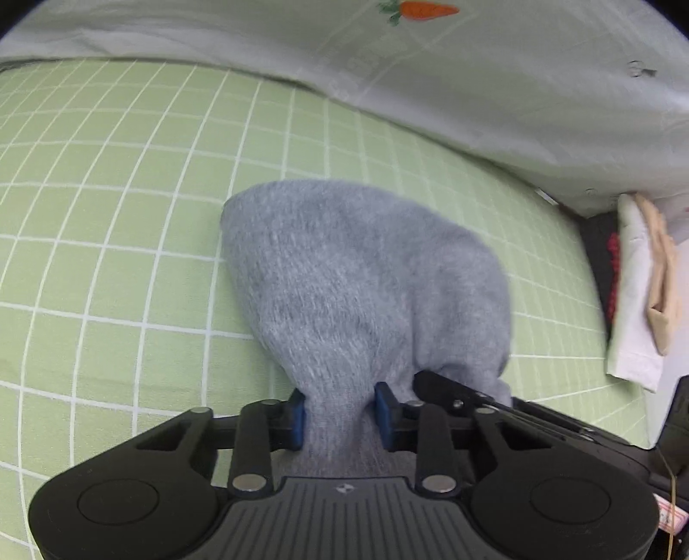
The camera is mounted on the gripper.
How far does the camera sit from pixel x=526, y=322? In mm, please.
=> 353 millimeters
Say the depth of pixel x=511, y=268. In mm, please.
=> 378 millimeters
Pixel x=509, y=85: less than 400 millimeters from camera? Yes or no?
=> Yes
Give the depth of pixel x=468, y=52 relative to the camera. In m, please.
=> 0.22 meters
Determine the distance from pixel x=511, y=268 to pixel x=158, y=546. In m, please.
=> 0.43 meters
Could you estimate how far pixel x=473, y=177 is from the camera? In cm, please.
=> 41 centimeters
